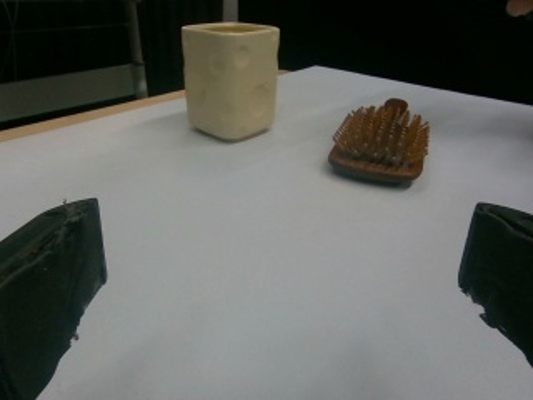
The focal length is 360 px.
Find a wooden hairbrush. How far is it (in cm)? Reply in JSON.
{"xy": [382, 137], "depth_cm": 33.4}
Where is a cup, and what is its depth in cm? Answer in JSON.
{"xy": [229, 49], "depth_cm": 33.9}
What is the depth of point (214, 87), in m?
0.366
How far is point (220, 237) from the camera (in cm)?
25.1
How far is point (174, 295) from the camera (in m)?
0.204
